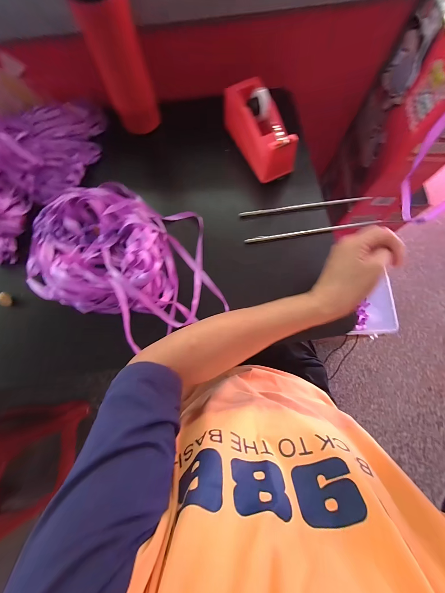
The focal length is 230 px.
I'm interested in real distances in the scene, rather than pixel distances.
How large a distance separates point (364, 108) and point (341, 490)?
2.362ft

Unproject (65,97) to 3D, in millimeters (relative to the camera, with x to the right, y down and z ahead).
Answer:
(-310, -393, 450)

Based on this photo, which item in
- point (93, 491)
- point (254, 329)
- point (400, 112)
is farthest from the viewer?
point (400, 112)

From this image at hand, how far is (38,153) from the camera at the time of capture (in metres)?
0.388

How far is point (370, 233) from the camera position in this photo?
264 mm

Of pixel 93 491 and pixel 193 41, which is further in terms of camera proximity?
pixel 193 41

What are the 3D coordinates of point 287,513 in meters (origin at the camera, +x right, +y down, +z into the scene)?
(0.053, 0.179, 0.187)

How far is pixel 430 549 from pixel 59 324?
125.8 centimetres

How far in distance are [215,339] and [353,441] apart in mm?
227

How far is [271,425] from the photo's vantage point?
0.276 m

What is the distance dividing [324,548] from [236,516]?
65mm

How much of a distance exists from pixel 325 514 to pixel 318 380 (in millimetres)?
310

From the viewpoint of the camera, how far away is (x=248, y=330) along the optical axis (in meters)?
0.267

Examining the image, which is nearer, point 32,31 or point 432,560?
point 432,560

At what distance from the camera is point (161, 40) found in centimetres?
38.0

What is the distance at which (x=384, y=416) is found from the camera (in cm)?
101.7

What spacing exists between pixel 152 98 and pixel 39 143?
0.210m

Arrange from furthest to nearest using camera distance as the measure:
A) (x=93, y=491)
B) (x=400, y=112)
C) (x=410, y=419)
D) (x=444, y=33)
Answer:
(x=410, y=419), (x=400, y=112), (x=444, y=33), (x=93, y=491)

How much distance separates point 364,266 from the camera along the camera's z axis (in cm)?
25.0

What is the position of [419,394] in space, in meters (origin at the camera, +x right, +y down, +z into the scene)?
(0.900, 0.446, 1.043)

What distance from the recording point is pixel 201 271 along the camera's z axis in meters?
0.359

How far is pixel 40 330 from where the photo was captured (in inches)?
38.02

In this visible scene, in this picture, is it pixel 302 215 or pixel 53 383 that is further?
pixel 53 383
